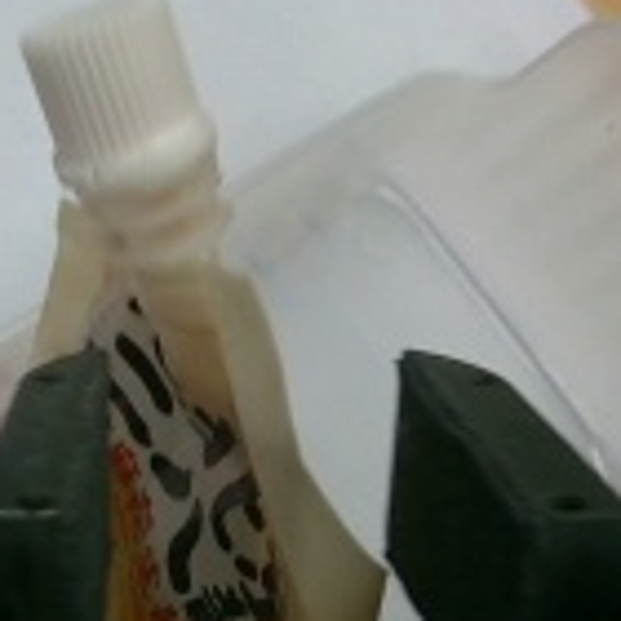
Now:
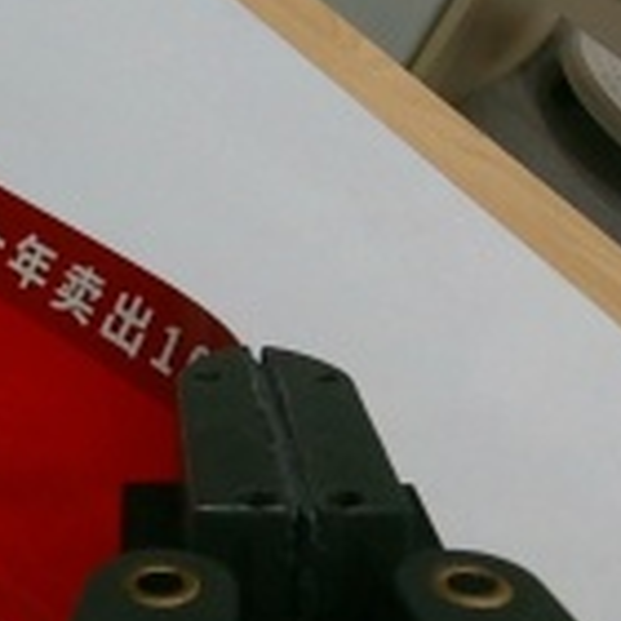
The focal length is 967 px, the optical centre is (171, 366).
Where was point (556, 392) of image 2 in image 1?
out of view
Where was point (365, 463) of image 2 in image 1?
on the gripper
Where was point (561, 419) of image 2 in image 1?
out of view
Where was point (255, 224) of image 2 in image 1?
out of view
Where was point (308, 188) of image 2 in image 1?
out of view
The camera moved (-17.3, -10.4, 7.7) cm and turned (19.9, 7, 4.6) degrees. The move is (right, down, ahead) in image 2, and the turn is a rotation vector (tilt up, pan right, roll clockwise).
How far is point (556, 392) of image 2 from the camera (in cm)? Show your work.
In image 1: out of view, so can't triangulate
Depth ≈ 32.5 cm
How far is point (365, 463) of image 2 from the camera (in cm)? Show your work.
In image 1: it moves with the camera, so can't triangulate
Depth ≈ 8.6 cm
